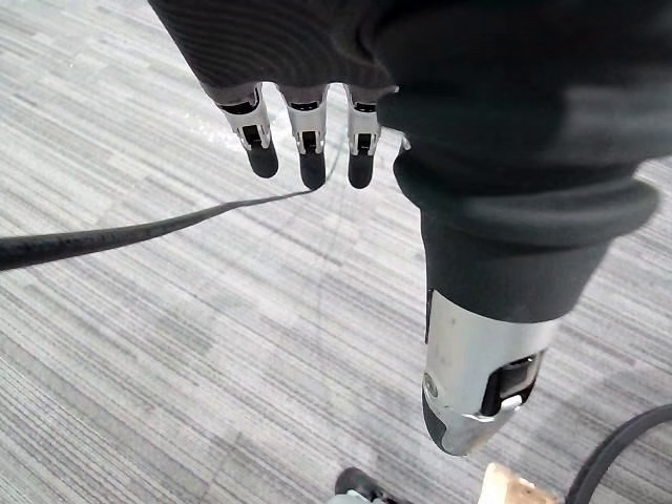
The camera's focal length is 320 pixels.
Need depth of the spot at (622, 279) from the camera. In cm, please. 57.5
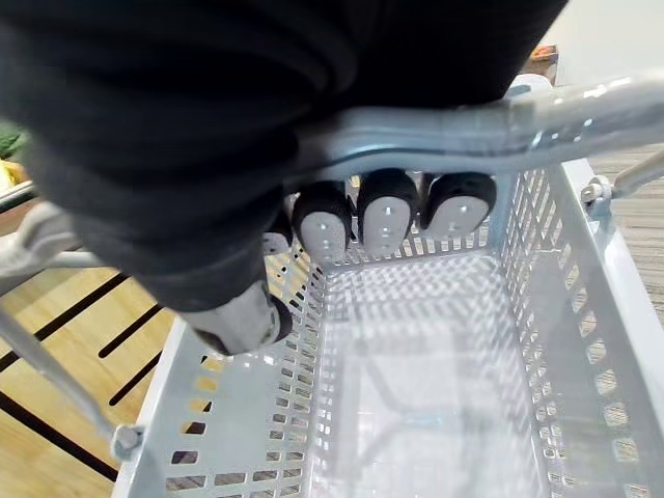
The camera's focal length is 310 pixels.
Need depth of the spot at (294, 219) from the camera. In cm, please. 8.5
